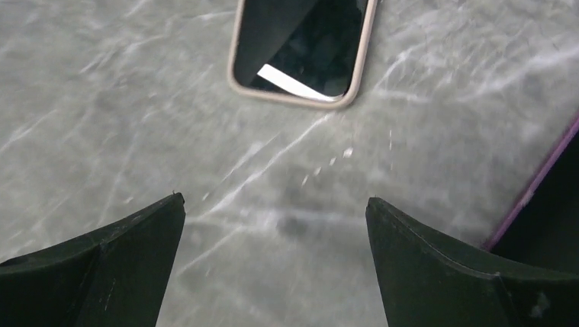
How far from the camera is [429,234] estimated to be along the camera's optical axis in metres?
0.099

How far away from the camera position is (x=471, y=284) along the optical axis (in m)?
0.065

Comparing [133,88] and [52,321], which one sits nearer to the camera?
[52,321]

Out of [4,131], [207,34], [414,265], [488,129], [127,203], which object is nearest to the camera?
[414,265]

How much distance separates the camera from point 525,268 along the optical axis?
0.239 ft

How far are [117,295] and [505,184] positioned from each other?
0.566 feet

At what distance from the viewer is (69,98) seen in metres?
0.244

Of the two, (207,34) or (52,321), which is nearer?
(52,321)

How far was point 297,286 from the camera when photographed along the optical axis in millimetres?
197

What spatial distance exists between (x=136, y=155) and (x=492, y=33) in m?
0.224

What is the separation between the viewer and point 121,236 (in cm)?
9.6

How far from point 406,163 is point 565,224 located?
0.242 ft

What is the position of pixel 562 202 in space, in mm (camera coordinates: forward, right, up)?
(151, 124, -18)

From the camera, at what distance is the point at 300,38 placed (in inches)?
7.34

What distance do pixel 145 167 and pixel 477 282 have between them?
21.3 cm

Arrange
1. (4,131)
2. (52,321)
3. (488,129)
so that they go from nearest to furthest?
(52,321) → (488,129) → (4,131)

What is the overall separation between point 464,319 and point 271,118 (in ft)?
0.490

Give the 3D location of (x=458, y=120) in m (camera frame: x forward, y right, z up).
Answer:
(0.168, 0.085, 0.022)

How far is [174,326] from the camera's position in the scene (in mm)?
225

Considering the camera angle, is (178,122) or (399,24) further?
(178,122)

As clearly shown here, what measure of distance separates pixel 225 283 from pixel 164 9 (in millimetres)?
183

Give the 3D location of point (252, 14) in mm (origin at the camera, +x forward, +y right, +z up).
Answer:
(194, -22, 88)

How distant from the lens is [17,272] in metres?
0.063
